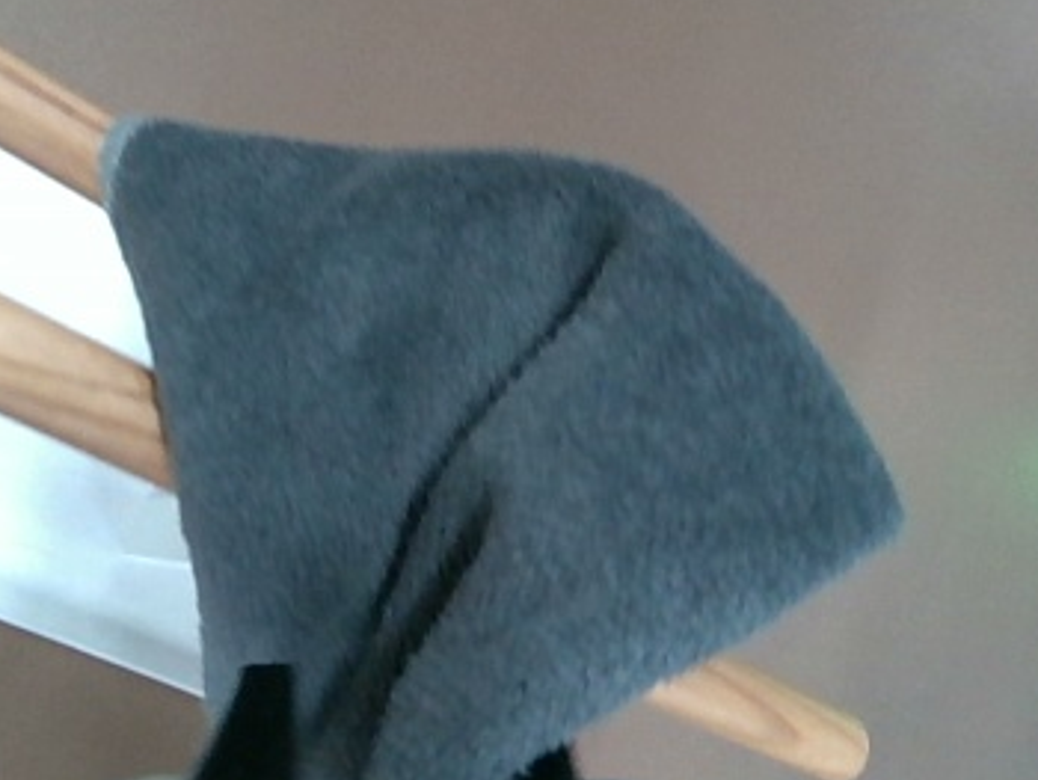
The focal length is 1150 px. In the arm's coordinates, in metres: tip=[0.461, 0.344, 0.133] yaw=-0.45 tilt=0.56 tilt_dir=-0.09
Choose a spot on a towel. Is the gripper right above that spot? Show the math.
Towel: pixel (508, 446)
Spot straight below the gripper: (153, 603)
Error right in the picture ≈ -0.001 m
Error up in the picture ≈ 0.041 m
Picture right, in the arm's axes = (cos(yaw), sin(yaw)) = (cos(-0.45), sin(-0.45)) = (0.900, -0.435)
Picture up, in the arm's axes = (-sin(yaw), cos(yaw)) = (0.435, 0.900)
Move = error right × picture right + error up × picture up = -0.001 × (0.900, -0.435) + 0.041 × (0.435, 0.900) = (0.017, 0.037) m
New position = tip + move = (0.461, 0.344) + (0.017, 0.037) = (0.478, 0.381) m
Distance to move = √(0.017² + 0.037²) = 0.041 m
Lined up (within 0.02 m)? 0.041 ≥ 0.02, so no
